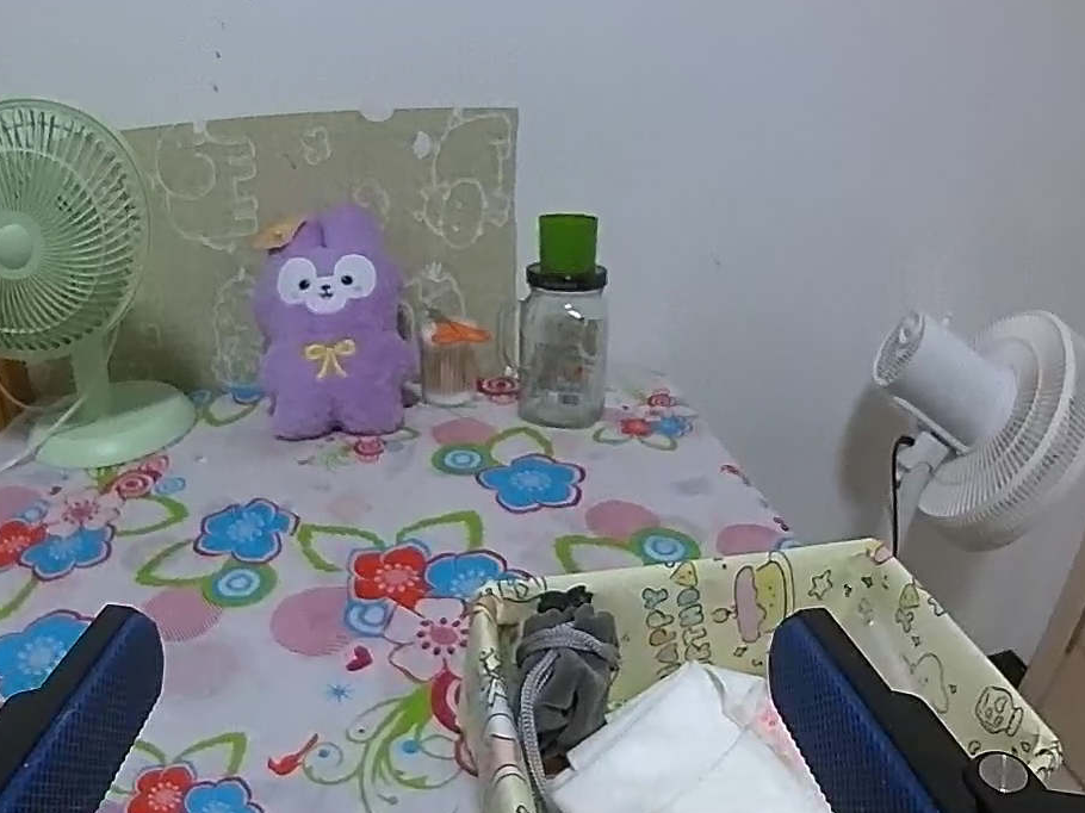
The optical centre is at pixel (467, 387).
Input: pos of the purple plush toy relative to cam, x right, y down, z forward, in cm
Output: [-12.3, -9.8, 64.8]
Input: What translation vector, in cm, points from the camera to the white fan? Axes: x right, y down, z forward.
Output: [59.0, 0.4, 63.8]
